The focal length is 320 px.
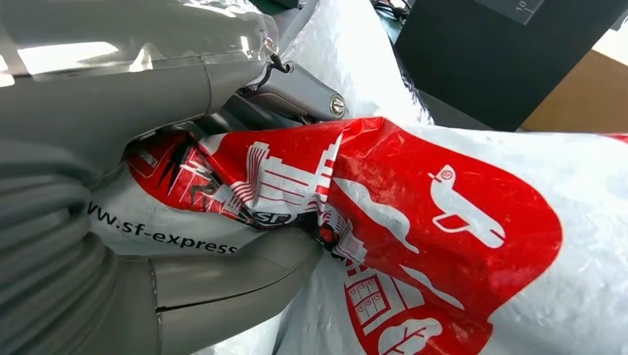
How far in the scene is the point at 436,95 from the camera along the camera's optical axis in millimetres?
316

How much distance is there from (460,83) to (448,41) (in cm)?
4.0

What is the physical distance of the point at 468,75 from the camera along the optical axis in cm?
29.1

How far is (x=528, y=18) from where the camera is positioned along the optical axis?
247 mm

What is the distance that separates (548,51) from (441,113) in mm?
92

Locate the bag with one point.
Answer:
(444, 222)

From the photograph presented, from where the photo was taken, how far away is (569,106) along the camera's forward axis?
12.82 inches

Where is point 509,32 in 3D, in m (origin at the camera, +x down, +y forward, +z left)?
(-0.120, 0.258, -0.159)

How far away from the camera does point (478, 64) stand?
28.2 cm

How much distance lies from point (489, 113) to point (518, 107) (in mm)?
23

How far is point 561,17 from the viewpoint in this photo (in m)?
0.238

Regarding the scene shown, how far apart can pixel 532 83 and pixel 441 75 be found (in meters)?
0.075

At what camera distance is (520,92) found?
277 millimetres

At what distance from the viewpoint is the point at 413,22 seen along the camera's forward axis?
0.290 metres

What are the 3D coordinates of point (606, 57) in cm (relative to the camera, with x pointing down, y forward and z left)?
(-11.5, 29.6, -27.3)
